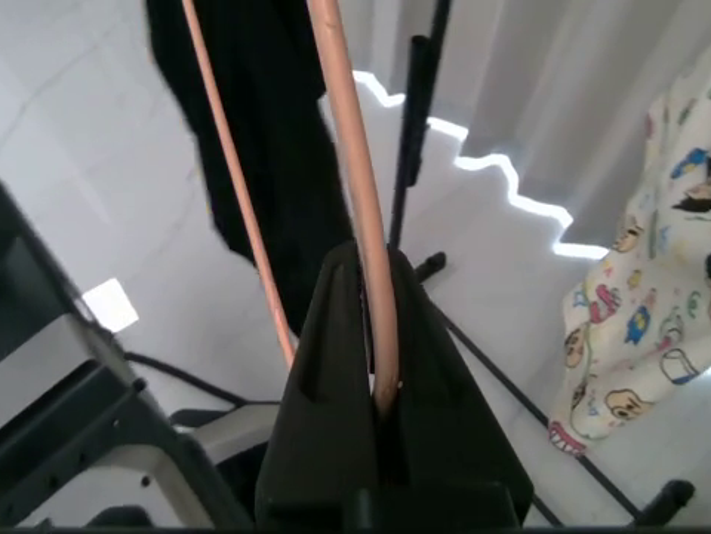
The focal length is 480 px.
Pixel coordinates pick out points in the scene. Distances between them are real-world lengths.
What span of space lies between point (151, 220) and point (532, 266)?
3.572ft

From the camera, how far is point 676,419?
44.67 inches

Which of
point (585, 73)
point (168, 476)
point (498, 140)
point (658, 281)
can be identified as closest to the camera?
point (168, 476)

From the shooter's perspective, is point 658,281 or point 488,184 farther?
point 488,184

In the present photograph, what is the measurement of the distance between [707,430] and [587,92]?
80.6cm

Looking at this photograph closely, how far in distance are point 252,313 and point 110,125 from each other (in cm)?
88.0

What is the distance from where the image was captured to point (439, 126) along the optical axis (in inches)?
59.96

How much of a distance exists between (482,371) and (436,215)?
1.520 ft

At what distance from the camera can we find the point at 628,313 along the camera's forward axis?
0.506 meters

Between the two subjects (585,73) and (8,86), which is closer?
(585,73)

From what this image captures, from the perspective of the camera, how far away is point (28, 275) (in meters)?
0.398

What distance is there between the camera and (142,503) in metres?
0.319

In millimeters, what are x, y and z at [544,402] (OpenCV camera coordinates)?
(446, 321, 1159)

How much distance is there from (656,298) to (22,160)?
70.50 inches

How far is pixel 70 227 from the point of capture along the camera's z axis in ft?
4.544

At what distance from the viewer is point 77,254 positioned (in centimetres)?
134.3

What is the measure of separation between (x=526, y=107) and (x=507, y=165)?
0.214 m

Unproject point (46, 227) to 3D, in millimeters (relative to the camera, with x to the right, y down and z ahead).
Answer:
(-944, -120, 1389)

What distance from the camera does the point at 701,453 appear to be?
1.100 m

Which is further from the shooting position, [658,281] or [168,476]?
[658,281]

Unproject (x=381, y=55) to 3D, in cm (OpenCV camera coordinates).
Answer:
(8.2, -67.4, 153.1)

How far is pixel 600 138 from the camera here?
44.15 inches

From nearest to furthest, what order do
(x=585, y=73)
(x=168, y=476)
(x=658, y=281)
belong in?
(x=168, y=476) < (x=658, y=281) < (x=585, y=73)
